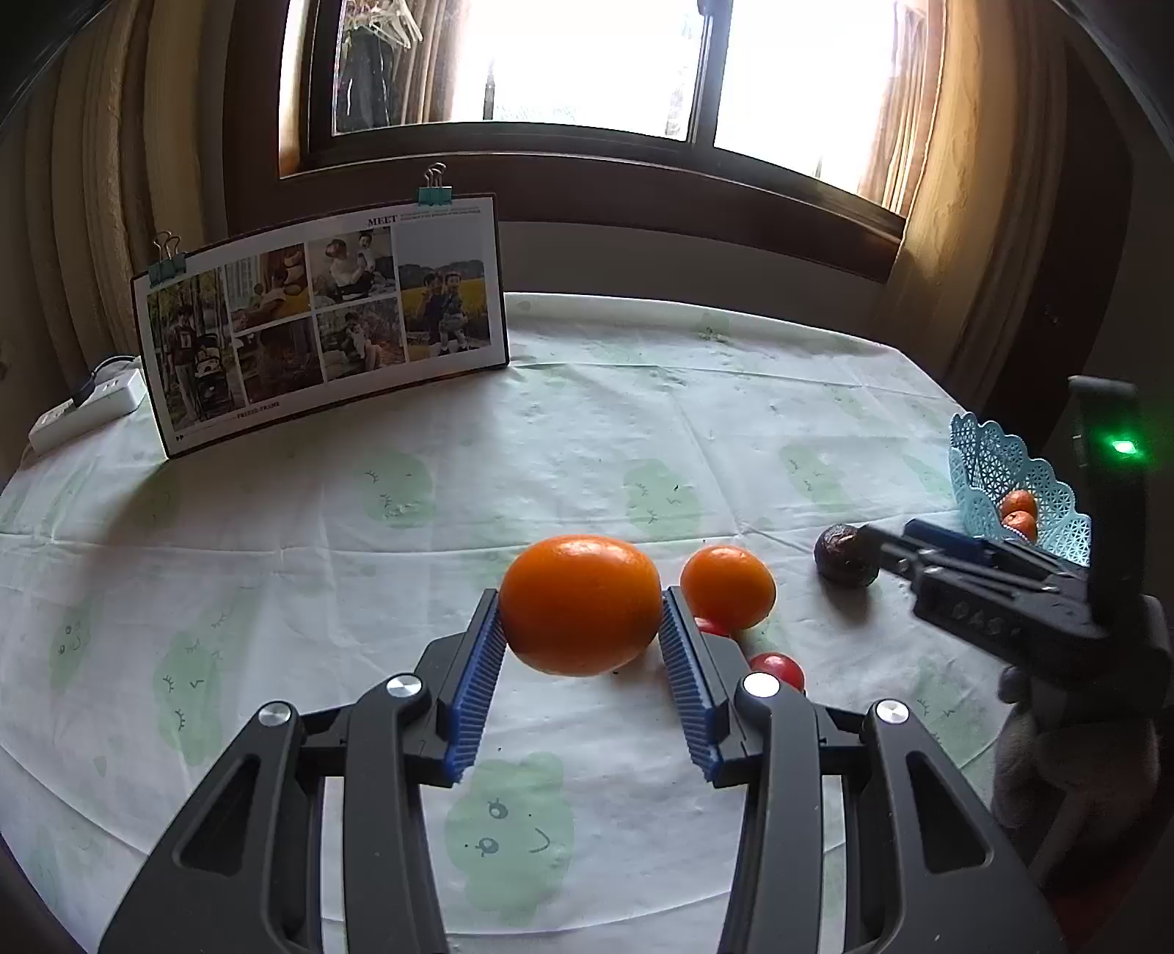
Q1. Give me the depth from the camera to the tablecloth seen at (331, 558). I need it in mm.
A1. Maybe 203 mm.

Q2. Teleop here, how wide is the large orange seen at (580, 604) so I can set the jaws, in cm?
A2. 4.1 cm wide.

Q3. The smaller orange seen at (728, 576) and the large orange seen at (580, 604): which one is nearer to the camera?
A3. The nearer one is the large orange.

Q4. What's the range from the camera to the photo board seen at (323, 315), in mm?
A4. The depth is 269 mm.

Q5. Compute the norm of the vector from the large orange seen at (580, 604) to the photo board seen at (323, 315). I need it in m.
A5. roughly 0.290 m

